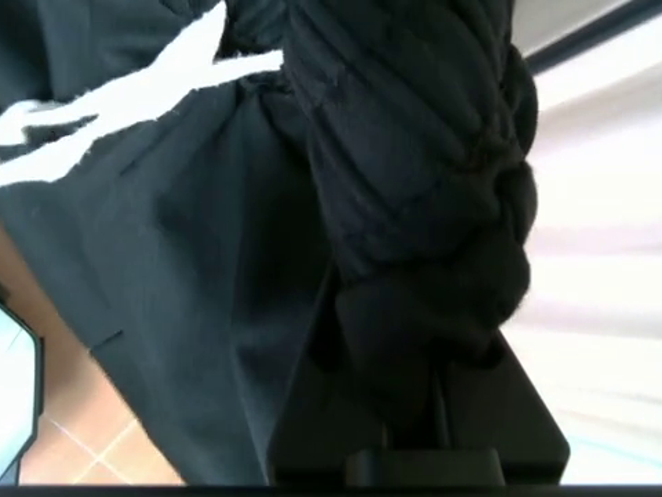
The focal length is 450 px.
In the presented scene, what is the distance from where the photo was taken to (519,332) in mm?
1043

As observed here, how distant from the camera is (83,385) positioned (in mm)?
942

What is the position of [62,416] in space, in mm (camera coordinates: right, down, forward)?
(-539, 338, 912)

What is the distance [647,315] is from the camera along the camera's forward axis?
0.715 metres

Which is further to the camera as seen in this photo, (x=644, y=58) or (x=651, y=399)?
(x=651, y=399)

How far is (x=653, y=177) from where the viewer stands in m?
0.561

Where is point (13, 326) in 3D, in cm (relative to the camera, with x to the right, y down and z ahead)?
(-49.1, 12.1, 70.3)

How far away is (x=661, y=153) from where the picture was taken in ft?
1.768

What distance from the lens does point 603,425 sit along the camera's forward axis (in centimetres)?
106.7

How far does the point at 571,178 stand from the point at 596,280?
208 mm

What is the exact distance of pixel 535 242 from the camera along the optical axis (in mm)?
801

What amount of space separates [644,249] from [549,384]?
61.2 centimetres

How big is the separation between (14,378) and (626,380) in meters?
1.125

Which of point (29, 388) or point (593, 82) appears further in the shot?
point (29, 388)

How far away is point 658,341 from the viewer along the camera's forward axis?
73.4cm

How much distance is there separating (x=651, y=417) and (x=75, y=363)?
122.2cm

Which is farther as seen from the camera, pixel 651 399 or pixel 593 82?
pixel 651 399

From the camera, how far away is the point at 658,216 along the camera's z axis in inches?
23.10

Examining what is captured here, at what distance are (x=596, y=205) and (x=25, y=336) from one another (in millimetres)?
909

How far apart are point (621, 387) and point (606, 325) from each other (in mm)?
205

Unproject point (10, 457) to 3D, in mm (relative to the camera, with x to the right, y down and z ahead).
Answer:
(-492, 322, 699)
